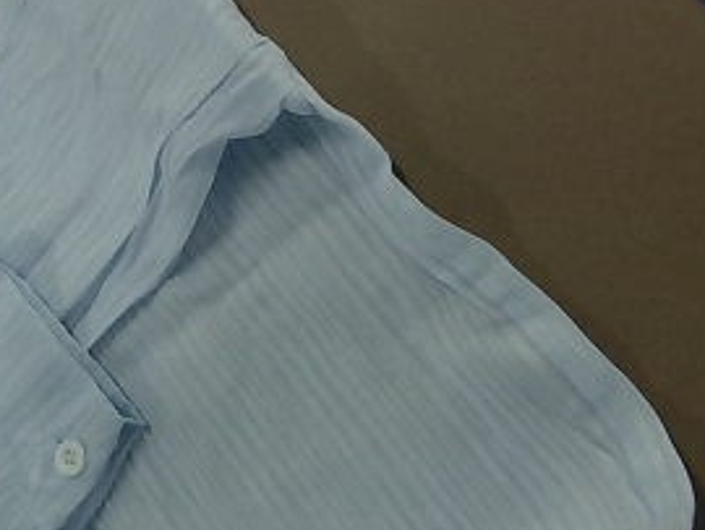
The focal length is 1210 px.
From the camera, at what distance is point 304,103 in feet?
1.262

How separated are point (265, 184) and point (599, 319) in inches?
4.39

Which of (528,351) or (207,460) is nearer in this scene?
(528,351)

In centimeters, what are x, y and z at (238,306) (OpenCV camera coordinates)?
(-3.7, 1.4, 39.5)

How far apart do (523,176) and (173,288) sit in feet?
0.399

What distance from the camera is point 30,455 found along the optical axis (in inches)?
16.63

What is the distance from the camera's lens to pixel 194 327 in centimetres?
40.1

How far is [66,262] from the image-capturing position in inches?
16.52

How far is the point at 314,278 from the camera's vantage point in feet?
1.265

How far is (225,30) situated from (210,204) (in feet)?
0.191

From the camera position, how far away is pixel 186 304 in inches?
15.85

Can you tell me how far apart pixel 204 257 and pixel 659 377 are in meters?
0.145

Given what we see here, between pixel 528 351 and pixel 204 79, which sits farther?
pixel 204 79

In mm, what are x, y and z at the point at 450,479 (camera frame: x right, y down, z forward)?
(28, 63, 368)

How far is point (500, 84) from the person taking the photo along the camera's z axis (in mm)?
367

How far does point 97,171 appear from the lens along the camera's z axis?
41.5 cm

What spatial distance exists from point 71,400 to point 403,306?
12.5 centimetres

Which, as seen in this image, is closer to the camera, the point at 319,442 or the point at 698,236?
the point at 698,236

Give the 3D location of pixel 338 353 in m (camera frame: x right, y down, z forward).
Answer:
(-0.005, 0.028, 0.382)

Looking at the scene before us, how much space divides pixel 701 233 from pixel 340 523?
0.446ft

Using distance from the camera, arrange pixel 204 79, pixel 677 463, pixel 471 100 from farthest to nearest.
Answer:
pixel 204 79
pixel 471 100
pixel 677 463

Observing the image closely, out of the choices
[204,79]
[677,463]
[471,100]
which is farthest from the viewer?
[204,79]

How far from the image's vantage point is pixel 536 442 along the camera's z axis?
35.9 cm
